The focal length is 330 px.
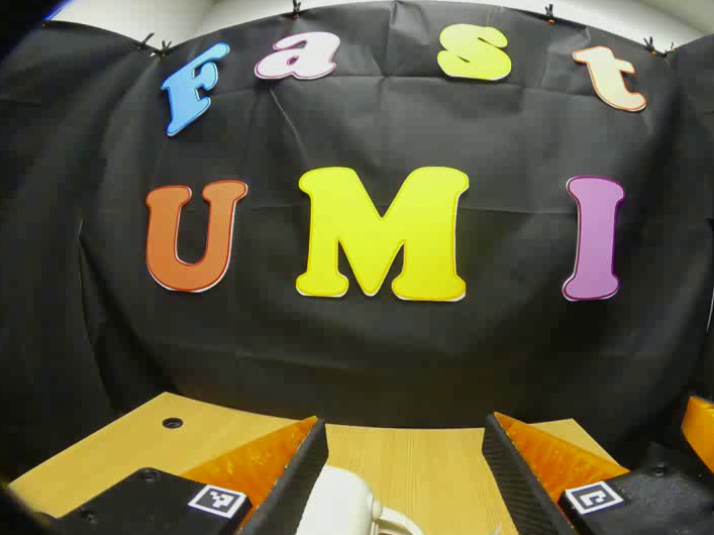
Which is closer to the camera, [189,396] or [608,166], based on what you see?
[608,166]

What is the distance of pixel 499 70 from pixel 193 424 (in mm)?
1152

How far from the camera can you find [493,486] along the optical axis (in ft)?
1.27

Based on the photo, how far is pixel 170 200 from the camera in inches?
27.27

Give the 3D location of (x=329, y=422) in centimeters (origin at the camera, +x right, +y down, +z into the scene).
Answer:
(-7.3, 38.6, 63.5)

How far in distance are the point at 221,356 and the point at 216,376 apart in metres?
0.06

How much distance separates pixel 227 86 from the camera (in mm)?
671

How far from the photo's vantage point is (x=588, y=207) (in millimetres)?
522

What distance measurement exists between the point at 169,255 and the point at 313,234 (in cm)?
38.1

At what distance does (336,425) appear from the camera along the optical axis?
630 millimetres

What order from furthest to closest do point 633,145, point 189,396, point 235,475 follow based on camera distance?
1. point 189,396
2. point 633,145
3. point 235,475

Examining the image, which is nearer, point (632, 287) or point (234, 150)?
point (632, 287)

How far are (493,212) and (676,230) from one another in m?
0.47

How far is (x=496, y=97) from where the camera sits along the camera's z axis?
0.57 meters

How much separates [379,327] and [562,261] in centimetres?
39.0

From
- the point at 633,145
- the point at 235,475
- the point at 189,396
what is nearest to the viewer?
the point at 235,475

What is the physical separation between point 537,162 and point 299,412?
793 mm

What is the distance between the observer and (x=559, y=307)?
0.54 metres

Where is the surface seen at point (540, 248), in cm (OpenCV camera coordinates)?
(35.0, -4.5, 54.3)

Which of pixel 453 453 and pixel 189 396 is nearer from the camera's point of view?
pixel 453 453

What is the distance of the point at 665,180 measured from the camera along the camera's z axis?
0.47 m

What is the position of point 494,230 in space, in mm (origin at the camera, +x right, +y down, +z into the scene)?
(257, -82, 563)

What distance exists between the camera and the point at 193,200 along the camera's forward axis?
0.68 m
